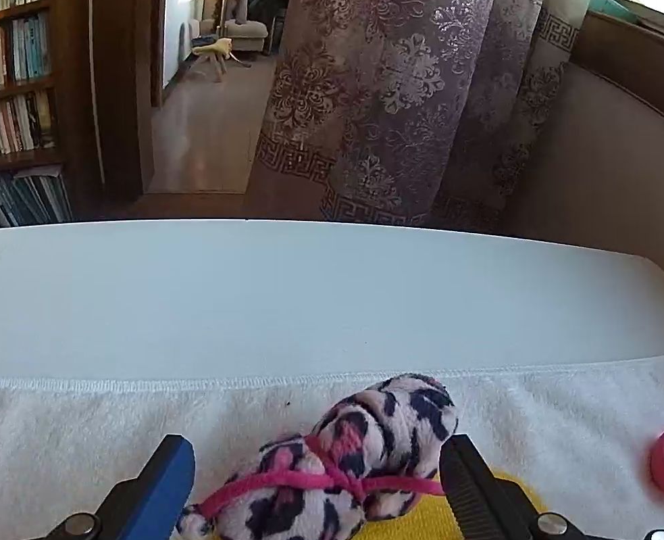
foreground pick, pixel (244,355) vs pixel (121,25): Pixel (244,355)
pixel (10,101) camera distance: 94.3 centimeters
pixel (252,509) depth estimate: 10.1 centimeters
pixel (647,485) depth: 15.7 centimeters
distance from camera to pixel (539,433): 17.8 centimeters
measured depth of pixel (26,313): 18.9 centimeters
